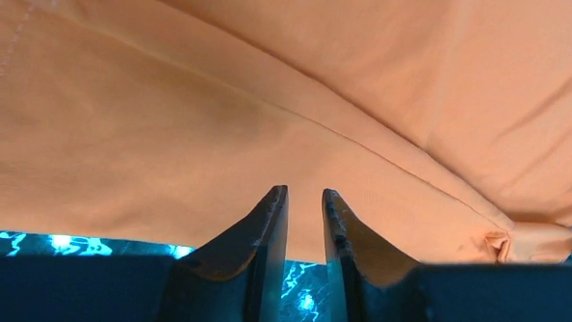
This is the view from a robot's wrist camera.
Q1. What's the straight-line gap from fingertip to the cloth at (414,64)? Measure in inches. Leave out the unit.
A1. 3.5

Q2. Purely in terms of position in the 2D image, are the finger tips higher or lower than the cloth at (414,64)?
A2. lower

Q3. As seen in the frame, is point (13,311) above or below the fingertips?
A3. below

